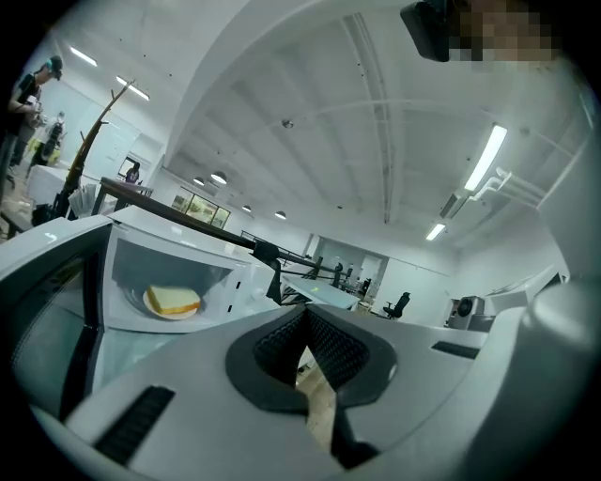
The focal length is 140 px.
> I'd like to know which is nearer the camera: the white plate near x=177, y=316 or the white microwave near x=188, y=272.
The white plate.
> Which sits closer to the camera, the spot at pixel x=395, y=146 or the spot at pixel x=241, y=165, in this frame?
The spot at pixel x=395, y=146.
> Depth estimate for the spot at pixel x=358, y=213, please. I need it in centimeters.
~527 centimeters.
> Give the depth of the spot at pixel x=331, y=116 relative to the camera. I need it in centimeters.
~207 centimeters.
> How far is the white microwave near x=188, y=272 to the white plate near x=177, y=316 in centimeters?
~24 centimeters.
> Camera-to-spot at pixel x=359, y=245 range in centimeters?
~497 centimeters.
